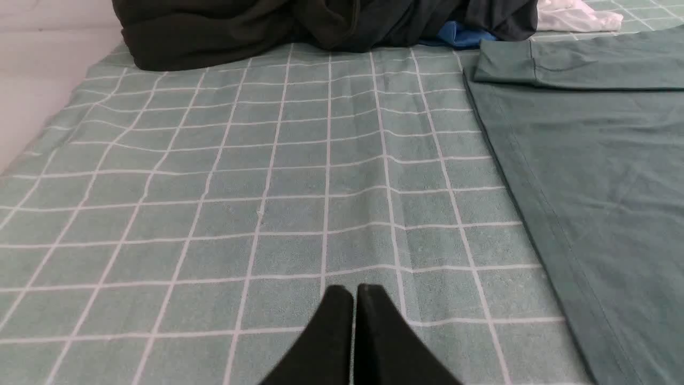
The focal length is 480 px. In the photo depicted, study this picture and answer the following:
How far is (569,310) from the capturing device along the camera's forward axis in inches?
10.62

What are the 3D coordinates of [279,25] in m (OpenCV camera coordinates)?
(-0.076, -0.203, 0.569)

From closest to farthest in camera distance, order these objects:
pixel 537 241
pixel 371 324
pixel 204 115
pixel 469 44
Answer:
1. pixel 371 324
2. pixel 537 241
3. pixel 204 115
4. pixel 469 44

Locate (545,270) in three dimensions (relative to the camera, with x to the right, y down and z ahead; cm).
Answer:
(12.2, 4.4, 29.4)

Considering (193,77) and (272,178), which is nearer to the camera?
(272,178)

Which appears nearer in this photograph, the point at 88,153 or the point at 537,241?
the point at 537,241

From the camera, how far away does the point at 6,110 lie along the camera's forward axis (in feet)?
1.747

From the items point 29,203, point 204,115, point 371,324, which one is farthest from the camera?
point 204,115

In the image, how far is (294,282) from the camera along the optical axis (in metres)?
0.297

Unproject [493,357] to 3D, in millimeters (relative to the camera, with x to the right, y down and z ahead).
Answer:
(77, 82, 250)

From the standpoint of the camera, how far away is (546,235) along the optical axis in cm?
31.6

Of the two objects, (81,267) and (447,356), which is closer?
(447,356)

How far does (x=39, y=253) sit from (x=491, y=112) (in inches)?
14.62

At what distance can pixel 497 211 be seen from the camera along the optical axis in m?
0.338

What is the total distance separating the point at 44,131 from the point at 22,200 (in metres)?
0.105

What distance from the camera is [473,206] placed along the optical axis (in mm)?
344

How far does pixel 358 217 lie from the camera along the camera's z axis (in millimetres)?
337

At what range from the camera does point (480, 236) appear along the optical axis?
1.048 ft

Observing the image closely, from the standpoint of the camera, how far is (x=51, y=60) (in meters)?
0.640

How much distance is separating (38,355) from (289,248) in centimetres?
15.2

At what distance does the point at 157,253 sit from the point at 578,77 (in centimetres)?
41.9

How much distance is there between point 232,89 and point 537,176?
1.053ft

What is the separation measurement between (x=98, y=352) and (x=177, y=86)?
33.7 cm
